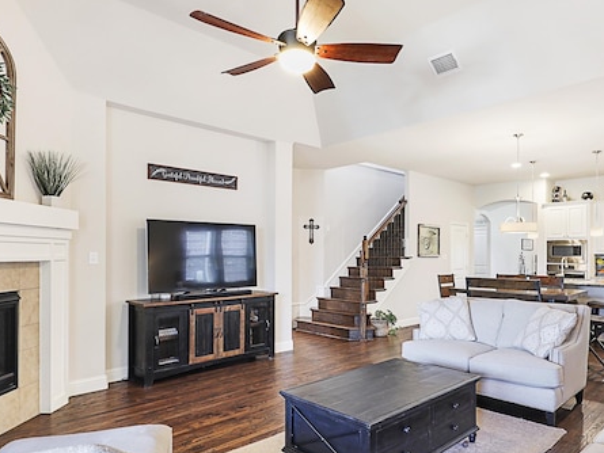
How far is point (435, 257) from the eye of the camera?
830 centimetres

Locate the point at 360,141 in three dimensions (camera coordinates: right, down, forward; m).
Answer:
(0.81, -1.14, 5.96)

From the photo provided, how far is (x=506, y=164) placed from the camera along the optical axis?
7.32 metres

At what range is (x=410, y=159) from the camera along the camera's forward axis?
7.03m

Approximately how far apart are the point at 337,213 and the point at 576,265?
4830mm

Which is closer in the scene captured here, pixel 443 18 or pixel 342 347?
pixel 443 18

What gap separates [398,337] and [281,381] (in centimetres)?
288

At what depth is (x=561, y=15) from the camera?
3.50m

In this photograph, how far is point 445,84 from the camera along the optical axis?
4605 mm

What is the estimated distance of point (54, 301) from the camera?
3.83 meters

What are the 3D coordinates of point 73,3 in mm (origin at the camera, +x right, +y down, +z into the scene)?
(-1902, -1866, 3908)

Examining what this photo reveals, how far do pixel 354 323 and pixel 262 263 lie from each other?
1864 mm

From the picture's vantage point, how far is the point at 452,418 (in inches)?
105

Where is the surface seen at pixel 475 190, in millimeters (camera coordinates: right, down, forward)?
(3882, -791, 9545)

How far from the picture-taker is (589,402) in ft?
11.8

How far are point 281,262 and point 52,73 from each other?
311cm

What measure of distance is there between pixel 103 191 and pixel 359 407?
3296 mm

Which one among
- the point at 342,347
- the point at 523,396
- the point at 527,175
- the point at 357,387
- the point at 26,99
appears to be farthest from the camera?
the point at 527,175

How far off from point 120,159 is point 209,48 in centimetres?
148

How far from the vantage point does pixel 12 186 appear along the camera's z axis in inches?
143

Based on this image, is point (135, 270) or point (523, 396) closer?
point (523, 396)

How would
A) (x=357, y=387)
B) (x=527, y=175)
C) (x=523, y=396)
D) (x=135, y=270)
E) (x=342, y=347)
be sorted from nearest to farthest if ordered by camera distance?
1. (x=357, y=387)
2. (x=523, y=396)
3. (x=135, y=270)
4. (x=342, y=347)
5. (x=527, y=175)

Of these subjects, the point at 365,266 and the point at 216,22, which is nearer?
the point at 216,22
